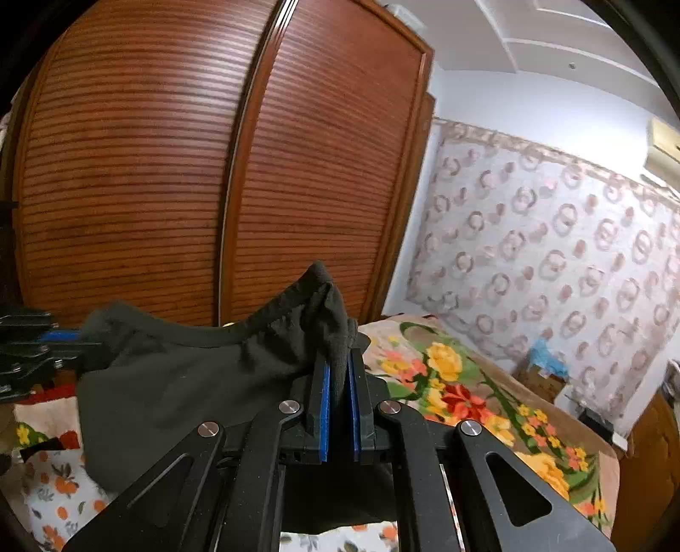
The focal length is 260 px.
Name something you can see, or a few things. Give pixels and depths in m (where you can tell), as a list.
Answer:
- wooden dresser [650, 466]
- floral bedspread [459, 395]: 0.836 m
- wooden louvred wardrobe [169, 190]: 0.576 m
- pants [191, 382]: 0.136 m

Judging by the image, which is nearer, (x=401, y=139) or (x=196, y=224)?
(x=196, y=224)

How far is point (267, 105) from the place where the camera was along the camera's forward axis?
1.971ft

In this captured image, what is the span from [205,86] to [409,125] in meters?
0.833

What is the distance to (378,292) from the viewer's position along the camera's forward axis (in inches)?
53.04

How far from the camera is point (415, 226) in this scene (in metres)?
1.999

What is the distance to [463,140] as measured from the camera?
5.285ft

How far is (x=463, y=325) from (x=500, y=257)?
564mm

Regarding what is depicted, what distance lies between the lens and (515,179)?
54.45 inches

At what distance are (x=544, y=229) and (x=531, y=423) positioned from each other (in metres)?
1.228

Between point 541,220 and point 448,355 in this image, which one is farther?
point 541,220

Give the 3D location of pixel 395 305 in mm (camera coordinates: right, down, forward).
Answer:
(498, 124, 2219)

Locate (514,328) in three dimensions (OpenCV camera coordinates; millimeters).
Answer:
(1196, 255, 1477)

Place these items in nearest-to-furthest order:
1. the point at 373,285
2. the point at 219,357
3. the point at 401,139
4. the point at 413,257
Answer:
the point at 219,357
the point at 401,139
the point at 373,285
the point at 413,257

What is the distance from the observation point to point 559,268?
1.229 meters

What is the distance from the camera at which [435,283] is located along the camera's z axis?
1946mm

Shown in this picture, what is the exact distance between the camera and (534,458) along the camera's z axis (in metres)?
0.547

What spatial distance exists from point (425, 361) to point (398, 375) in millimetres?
178
